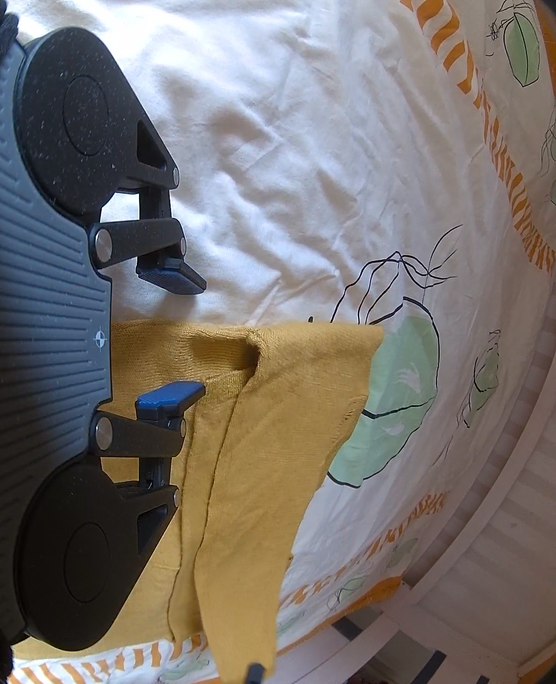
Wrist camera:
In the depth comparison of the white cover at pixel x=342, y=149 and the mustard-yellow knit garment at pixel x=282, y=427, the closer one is the white cover.
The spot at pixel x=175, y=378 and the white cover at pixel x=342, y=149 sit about 170 mm from each other.
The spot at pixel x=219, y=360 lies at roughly 174 mm from the camera.
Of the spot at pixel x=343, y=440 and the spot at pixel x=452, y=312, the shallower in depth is the spot at pixel x=343, y=440.
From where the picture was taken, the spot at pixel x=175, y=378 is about 161 mm away.
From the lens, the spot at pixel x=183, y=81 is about 102 mm away.
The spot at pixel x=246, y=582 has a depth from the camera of 274 mm.
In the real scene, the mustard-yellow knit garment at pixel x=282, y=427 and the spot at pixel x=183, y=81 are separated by 220 mm, point to point.
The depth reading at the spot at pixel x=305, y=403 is 233 mm.
